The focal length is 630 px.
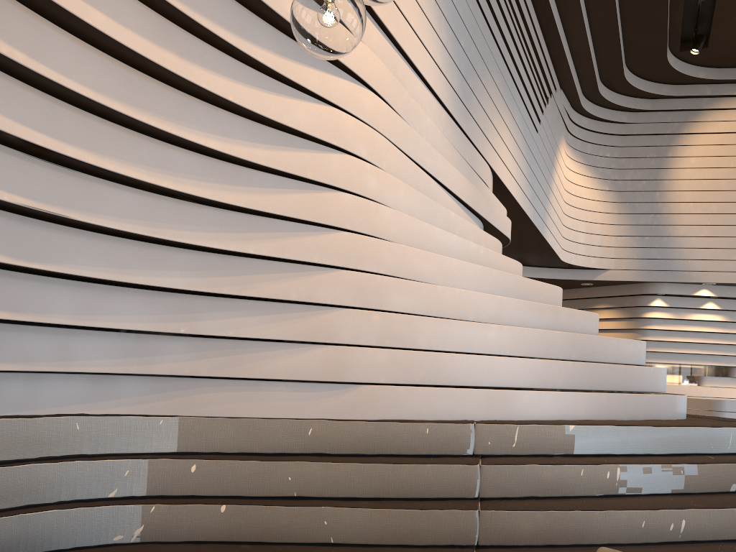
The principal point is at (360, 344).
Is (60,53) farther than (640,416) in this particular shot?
No

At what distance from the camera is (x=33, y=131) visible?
77.1 inches

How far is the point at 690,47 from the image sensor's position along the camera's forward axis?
30.1 feet

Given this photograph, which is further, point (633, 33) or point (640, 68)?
point (640, 68)

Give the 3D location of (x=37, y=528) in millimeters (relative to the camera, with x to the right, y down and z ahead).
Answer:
(-1236, 704, 2425)

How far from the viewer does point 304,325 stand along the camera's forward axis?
9.58 feet

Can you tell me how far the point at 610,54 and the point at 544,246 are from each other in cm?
282

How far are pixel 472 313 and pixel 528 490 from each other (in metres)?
1.02

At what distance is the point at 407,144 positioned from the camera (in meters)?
3.51

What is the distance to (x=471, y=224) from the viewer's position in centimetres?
424

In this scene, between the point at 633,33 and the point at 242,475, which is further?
the point at 633,33

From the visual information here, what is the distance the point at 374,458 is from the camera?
3006 mm

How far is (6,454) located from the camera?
2362mm

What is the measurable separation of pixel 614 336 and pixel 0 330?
1029 centimetres

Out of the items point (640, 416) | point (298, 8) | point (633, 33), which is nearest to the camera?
point (298, 8)

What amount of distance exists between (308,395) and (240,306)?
0.52m

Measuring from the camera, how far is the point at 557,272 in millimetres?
10199

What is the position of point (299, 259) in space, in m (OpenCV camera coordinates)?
(-0.28, -0.38, 2.85)

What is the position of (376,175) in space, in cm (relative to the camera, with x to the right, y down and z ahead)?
(8, -84, 315)

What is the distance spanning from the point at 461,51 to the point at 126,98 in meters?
2.96

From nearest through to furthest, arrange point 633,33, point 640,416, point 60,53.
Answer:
point 60,53
point 640,416
point 633,33

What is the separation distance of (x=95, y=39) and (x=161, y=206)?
2.07 feet

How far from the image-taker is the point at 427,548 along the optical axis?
280 cm
